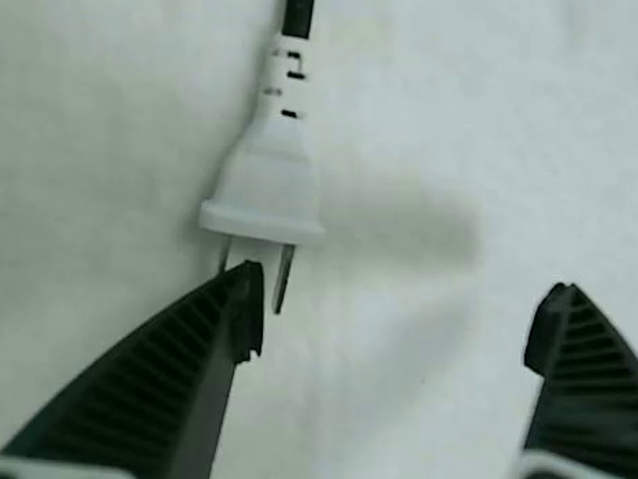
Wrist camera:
Operator: Identify whichever of the spot at [585, 289] and the white two-prong plug near [262, 182] lies farther from the camera. Use a full sentence.
Robot: Of the spot at [585, 289] and the white two-prong plug near [262, 182], the one with the larger depth is the spot at [585, 289].
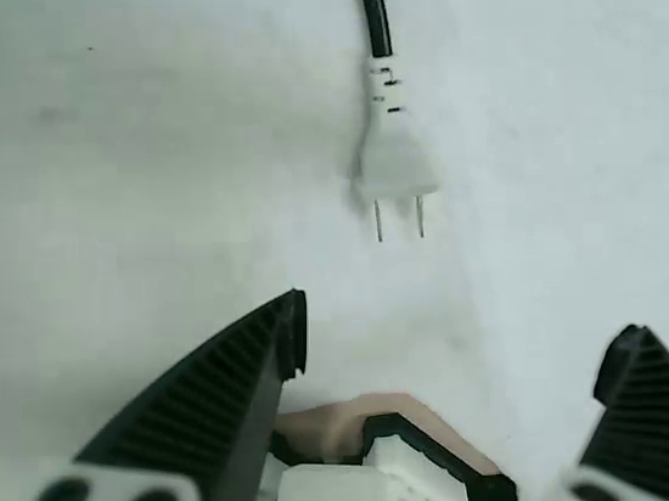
Operator: Identify whichever of the spot at [155, 434] and the loose plug near [394, 163] lies farther from the camera. Use a full sentence.
Robot: Of the spot at [155, 434] and the loose plug near [394, 163], the one with the larger depth is the loose plug near [394, 163].
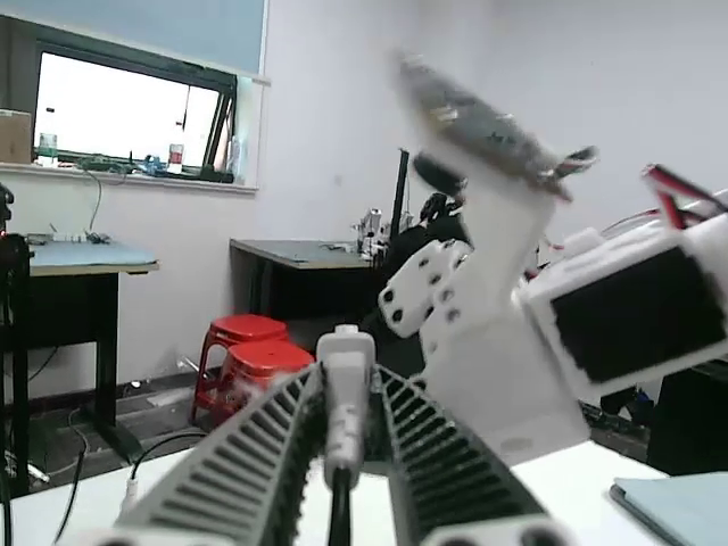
Operator: Identify whichever of the spot at [249, 229] and the held plug near [345, 347] lies farther from the camera. Use a full sentence.
Robot: Of the spot at [249, 229] and the held plug near [345, 347], the one with the larger depth is the spot at [249, 229].
